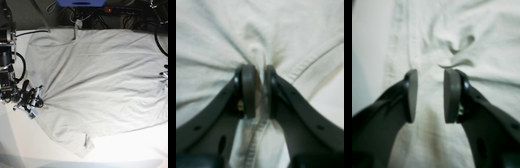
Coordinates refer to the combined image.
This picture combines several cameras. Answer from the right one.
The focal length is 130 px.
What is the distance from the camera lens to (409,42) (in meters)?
0.22

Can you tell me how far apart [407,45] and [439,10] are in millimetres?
78

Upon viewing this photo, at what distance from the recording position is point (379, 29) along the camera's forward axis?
236 millimetres

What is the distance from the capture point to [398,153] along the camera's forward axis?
0.681 feet

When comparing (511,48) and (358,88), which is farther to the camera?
(358,88)

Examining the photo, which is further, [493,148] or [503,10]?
[503,10]

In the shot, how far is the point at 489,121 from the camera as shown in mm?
67

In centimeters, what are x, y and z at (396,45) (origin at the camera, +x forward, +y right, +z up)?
(22.5, -7.0, 6.9)

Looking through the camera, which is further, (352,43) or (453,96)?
(352,43)

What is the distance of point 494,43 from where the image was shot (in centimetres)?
18.5

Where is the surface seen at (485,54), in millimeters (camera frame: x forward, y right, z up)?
(187, 72, 44)

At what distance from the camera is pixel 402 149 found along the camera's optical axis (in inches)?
8.13

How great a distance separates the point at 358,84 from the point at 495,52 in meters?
0.24

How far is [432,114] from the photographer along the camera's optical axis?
0.655 ft

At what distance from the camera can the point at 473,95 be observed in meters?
0.09

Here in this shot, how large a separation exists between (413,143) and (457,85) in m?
0.16

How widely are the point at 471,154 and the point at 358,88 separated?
221 mm
